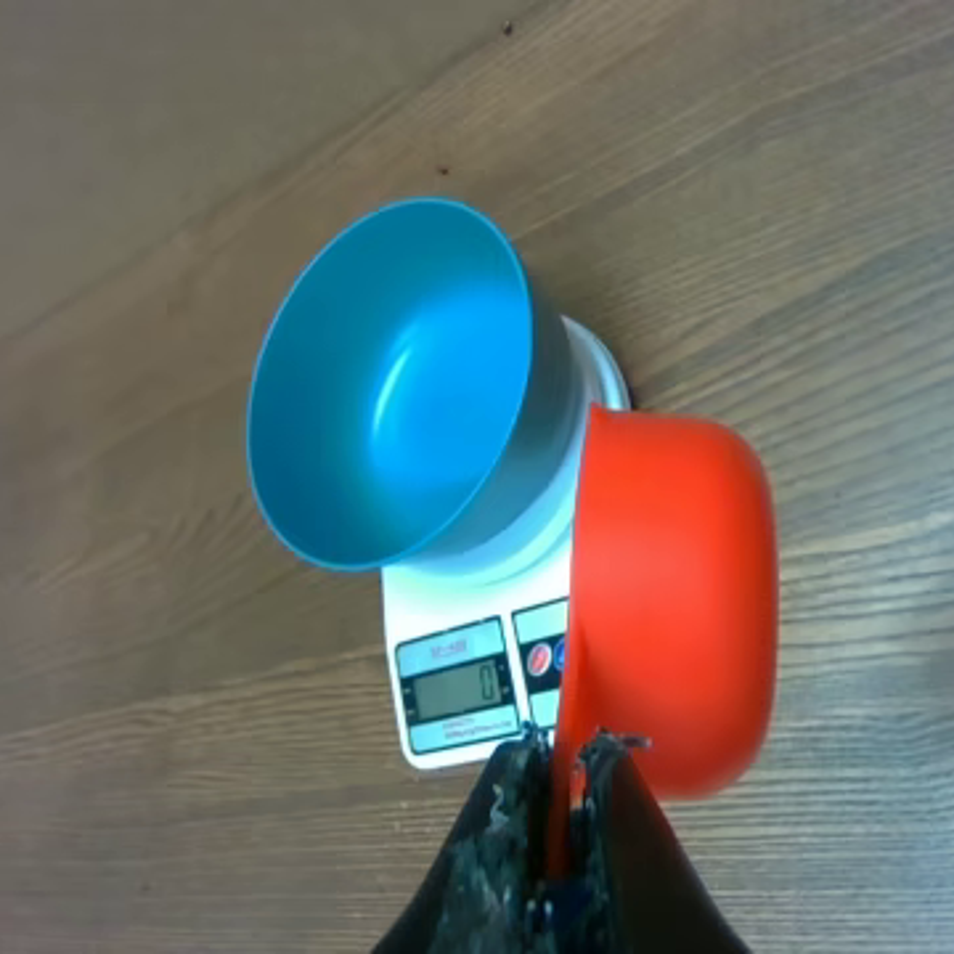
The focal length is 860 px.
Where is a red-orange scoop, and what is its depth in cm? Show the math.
Position in the image: (677, 555)
Endpoints: (569, 641), (775, 660)
Size in the image = √((775 − 569)² + (660 − 641)²) = 207 px
Actual size ≈ 2.7 cm
Distance = focal length × actual size ÷ size in the image = 860 × 2.7 ÷ 207 = 11.2 cm
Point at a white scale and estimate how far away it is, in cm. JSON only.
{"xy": [475, 605], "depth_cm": 41.6}
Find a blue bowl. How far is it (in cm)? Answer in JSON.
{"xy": [417, 380], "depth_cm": 44.5}
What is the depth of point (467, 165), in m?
0.530
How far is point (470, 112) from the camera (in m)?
0.542
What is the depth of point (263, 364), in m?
0.415
